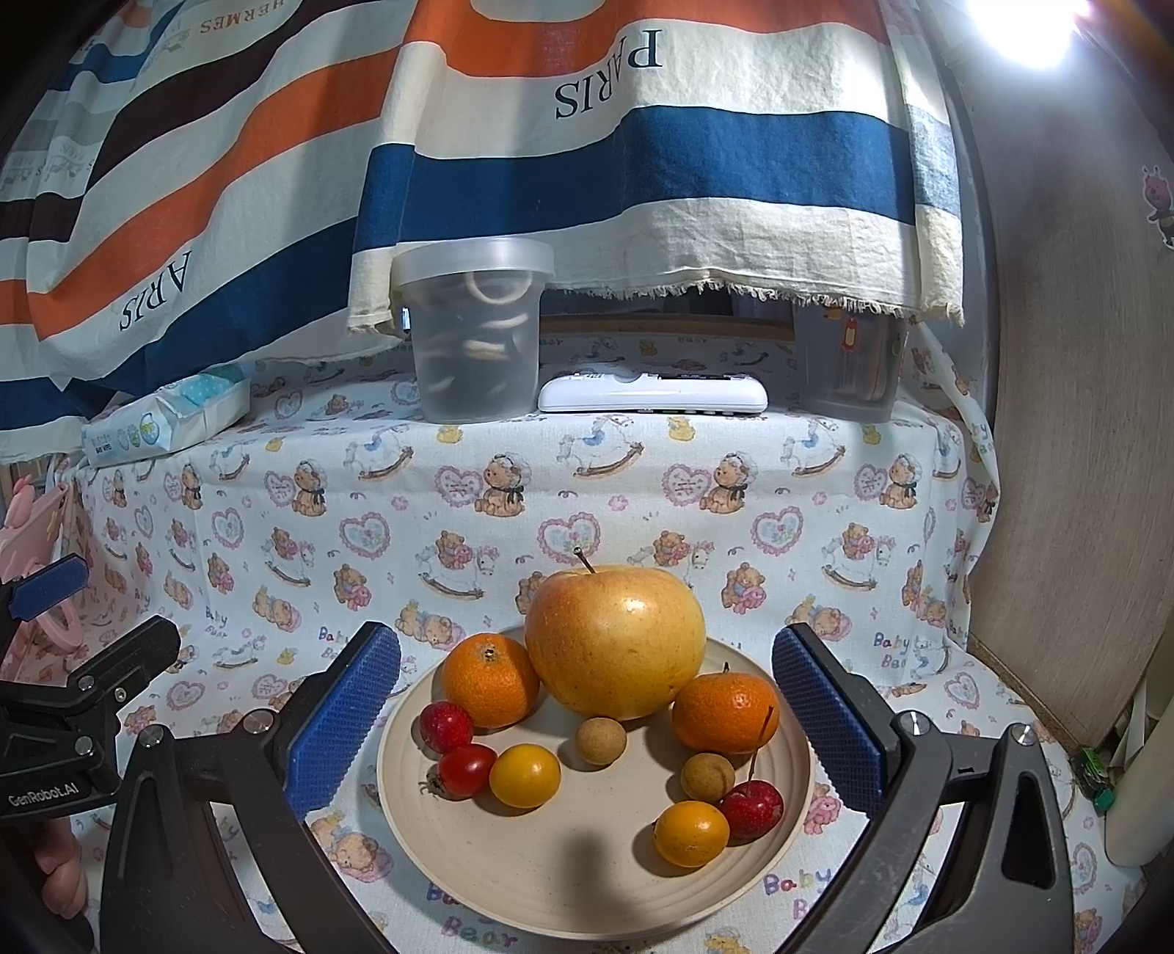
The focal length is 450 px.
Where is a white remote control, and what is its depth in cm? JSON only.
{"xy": [593, 389], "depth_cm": 26.6}
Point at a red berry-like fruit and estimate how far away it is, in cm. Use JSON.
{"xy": [446, 726], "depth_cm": 18.1}
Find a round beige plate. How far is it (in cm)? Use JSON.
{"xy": [577, 866], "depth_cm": 13.4}
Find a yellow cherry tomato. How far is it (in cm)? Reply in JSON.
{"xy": [527, 773], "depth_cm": 15.7}
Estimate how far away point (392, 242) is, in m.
0.210
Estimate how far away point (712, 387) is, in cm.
25.5
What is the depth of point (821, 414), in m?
0.272
